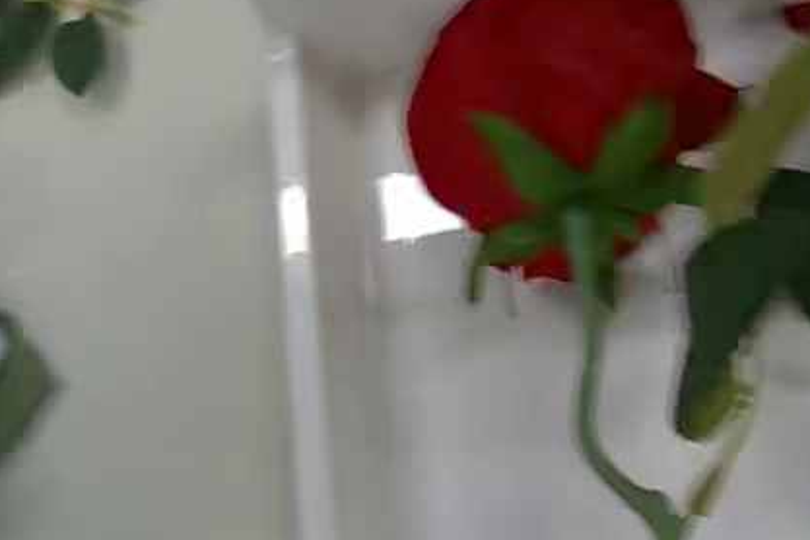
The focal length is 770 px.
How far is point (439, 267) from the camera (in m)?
0.270
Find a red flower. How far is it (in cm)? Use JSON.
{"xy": [564, 49], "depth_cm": 18.1}
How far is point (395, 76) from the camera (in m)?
0.292
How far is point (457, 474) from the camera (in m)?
0.256
